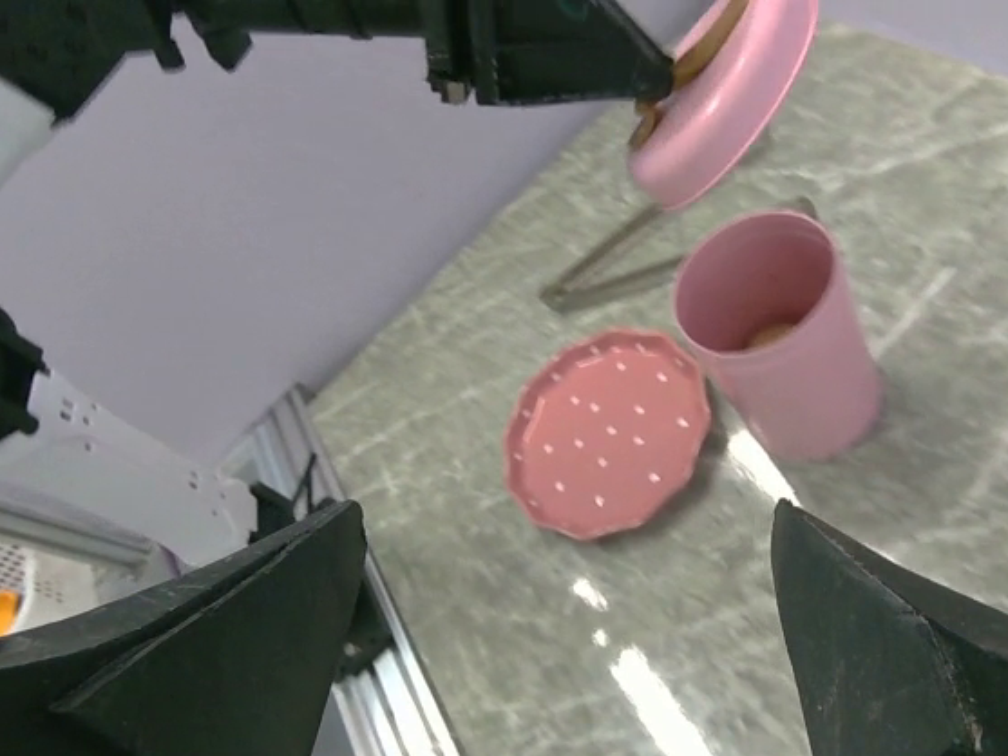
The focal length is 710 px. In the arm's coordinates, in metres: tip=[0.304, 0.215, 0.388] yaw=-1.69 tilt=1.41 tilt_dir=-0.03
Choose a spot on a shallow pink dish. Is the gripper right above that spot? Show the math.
Shallow pink dish: pixel (713, 118)
Spot straight below the gripper: (869, 727)
Gap right in the image ≈ 0.024 m (measured parallel to the ground, though from here the point appears left of the landing spot)
Gap up in the image ≈ 0.195 m
Image right, in the arm's axes = (cos(yaw), sin(yaw)) = (cos(-1.69), sin(-1.69)) = (-0.119, -0.993)
Image up, in the arm's axes = (-sin(yaw), cos(yaw)) = (0.993, -0.119)
Move = gap right × image right + gap up × image up = 0.024 × (-0.119, -0.993) + 0.195 × (0.993, -0.119) = (0.191, -0.047) m
Target = tip + move = (0.304, 0.215) + (0.191, -0.047) = (0.495, 0.168) m
Distance to move = √(0.191² + (-0.047)²) = 0.197 m
Lined up (within 0.02 m)? 0.197 ≥ 0.02, so no
